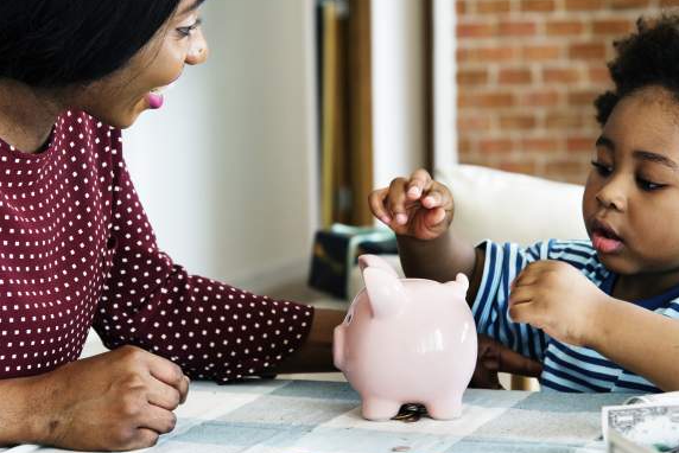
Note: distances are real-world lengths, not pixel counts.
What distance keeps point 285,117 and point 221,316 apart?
161 inches

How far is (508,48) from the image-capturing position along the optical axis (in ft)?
17.5

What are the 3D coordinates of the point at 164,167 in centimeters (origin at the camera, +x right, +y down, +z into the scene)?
(-64, -21, 420)

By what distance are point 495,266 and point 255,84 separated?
3605 mm

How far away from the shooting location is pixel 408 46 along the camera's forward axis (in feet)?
18.5

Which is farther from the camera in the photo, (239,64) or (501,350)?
(239,64)

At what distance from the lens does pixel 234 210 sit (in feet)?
15.9

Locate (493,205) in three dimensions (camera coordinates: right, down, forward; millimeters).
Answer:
(309, -42, 2319)

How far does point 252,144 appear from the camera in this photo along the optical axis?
4.99 m

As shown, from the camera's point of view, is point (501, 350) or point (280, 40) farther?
point (280, 40)

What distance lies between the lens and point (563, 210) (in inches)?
91.1

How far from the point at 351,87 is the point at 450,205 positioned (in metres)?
4.31

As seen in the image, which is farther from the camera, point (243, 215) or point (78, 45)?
point (243, 215)

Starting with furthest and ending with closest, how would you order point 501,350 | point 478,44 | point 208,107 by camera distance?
point 478,44 → point 208,107 → point 501,350

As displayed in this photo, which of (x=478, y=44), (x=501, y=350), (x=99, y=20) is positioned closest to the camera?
(x=99, y=20)

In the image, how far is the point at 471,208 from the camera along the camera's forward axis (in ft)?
7.61

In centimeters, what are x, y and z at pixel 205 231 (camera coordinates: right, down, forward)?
(-53, 2, 457)

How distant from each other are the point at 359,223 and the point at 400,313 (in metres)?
4.61

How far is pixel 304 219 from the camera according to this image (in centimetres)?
563

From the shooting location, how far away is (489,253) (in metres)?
1.52

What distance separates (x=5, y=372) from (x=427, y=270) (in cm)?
56

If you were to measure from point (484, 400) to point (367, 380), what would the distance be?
0.47ft

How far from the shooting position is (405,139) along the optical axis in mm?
5677
